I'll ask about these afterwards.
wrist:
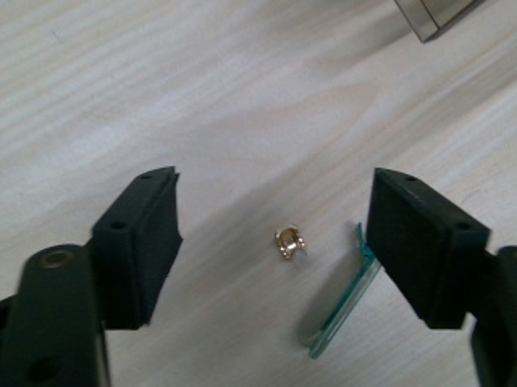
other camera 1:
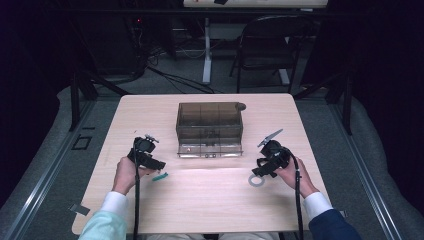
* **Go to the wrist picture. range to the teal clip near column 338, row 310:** 13 cm.
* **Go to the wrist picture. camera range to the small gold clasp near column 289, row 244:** 14 cm.
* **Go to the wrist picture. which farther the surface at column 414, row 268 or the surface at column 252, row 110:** The surface at column 252, row 110.
